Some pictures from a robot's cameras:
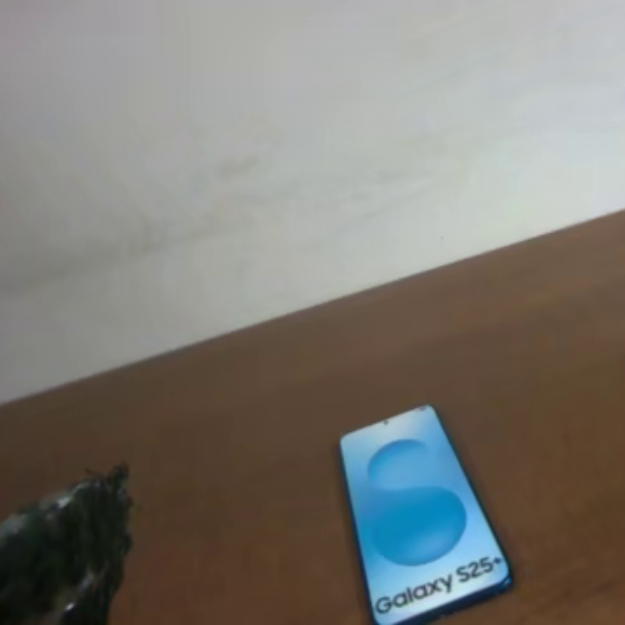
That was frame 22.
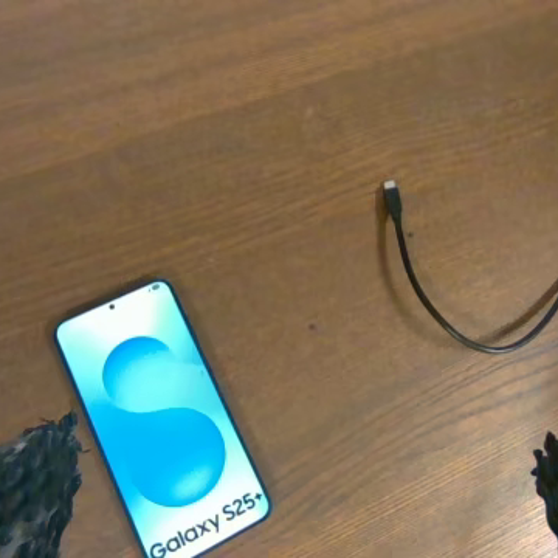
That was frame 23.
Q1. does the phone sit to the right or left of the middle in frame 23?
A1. left

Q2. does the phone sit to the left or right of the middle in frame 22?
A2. right

